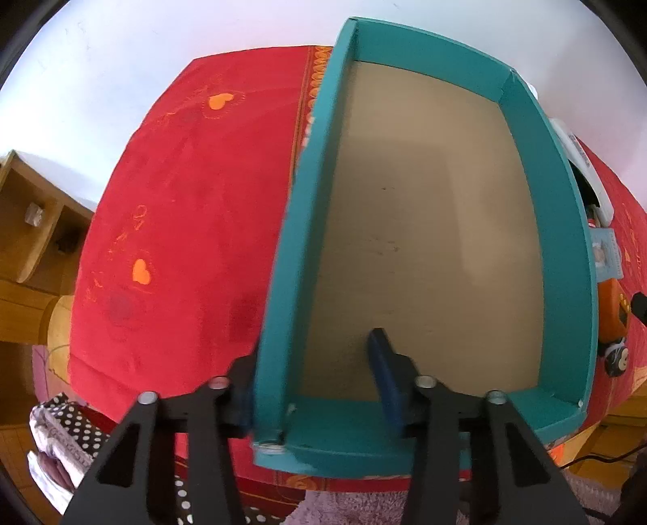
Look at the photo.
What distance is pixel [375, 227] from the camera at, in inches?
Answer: Its depth is about 5.6 in.
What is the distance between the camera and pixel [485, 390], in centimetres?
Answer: Estimated at 11.8 cm.
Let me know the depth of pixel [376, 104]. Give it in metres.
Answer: Its depth is about 0.169 m.
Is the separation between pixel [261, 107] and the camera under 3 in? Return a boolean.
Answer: False
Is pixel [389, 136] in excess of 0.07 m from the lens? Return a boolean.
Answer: True
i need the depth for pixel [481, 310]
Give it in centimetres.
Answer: 13.0 cm or so.
